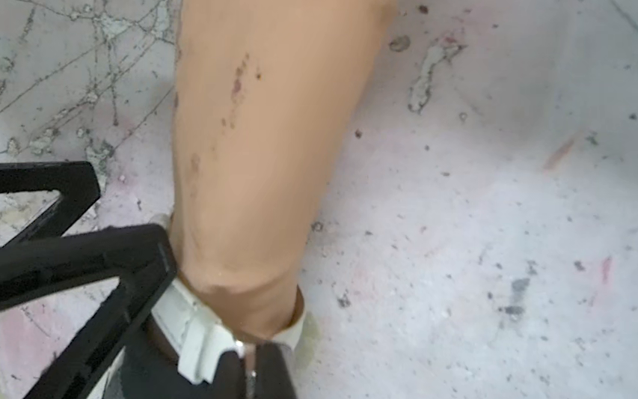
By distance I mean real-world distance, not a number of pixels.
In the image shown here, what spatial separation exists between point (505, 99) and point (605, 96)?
23 millimetres

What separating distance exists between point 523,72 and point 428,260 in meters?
0.060

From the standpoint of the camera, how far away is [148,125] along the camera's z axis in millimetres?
193

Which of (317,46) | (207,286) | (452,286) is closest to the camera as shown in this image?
(317,46)

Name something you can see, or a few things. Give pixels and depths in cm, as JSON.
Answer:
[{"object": "watch", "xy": [191, 327], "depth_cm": 13.6}]

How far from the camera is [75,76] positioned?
200 millimetres

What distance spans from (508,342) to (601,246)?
0.123 ft

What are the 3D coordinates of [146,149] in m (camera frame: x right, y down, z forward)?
(-0.070, -0.019, 0.197)

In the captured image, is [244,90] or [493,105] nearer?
[244,90]

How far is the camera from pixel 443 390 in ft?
0.595

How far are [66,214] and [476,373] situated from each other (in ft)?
0.491

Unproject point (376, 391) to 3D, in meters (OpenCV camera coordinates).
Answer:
(0.017, 0.058, 0.190)

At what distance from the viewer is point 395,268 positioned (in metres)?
0.175

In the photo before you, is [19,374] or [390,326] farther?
[19,374]

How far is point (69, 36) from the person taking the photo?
19.5cm

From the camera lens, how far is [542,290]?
162 mm

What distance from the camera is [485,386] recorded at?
0.176 meters

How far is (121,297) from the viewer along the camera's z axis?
0.425ft
